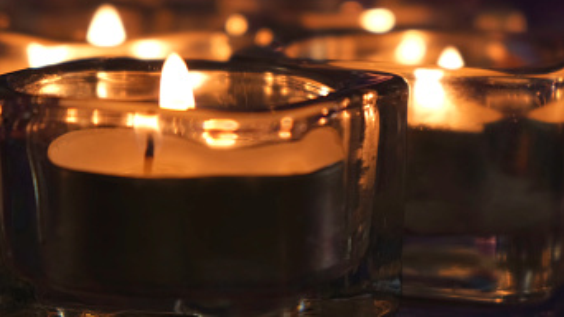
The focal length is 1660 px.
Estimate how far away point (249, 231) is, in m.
0.209
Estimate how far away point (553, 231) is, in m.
0.238
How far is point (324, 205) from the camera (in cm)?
21.3
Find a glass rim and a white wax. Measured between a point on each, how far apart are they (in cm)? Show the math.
Glass rim: at (279, 66), depth ≈ 23.3 cm
White wax: at (190, 156), depth ≈ 20.9 cm
Gap in the image plane ≈ 1.5 cm
Depth gap = 23.3 - 20.9 = 2.4 cm
Total distance = √(gap in the image plane² + depth gap²) = √(1.5² + 2.4²) = 2.8 cm
